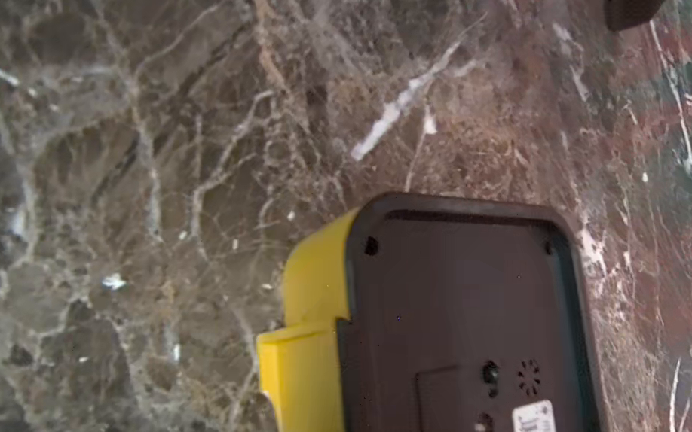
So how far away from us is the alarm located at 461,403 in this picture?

~13.6 centimetres

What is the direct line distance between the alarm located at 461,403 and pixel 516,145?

~13.4 centimetres

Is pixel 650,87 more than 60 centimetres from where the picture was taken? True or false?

False

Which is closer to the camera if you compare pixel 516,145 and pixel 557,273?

Pixel 557,273

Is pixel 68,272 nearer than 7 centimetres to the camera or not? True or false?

False

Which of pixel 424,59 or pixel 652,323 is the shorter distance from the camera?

Pixel 424,59

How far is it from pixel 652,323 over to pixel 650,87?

~15.3 centimetres

